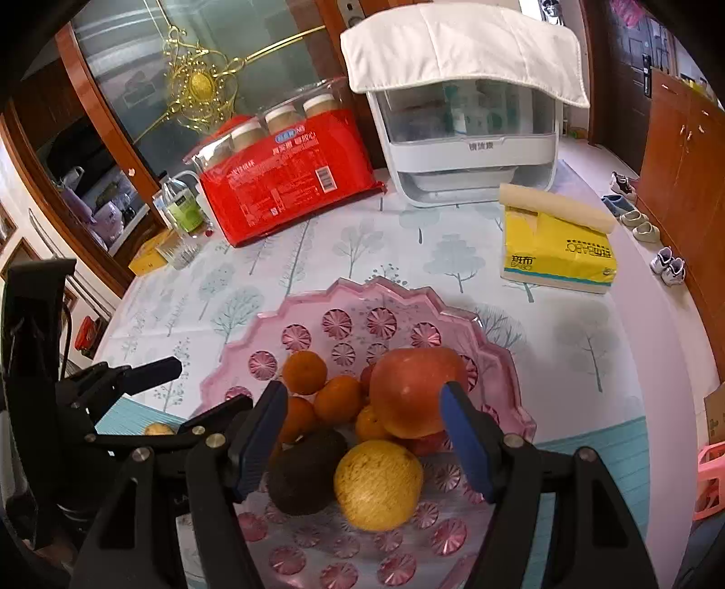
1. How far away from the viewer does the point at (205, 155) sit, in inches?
14.7 inches
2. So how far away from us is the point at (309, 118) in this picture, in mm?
352 millimetres
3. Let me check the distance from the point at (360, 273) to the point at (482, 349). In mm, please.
203 millimetres
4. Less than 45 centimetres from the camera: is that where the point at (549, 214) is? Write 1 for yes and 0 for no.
1
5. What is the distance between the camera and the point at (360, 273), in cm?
34.9 centimetres
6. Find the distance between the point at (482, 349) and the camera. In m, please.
0.183 metres
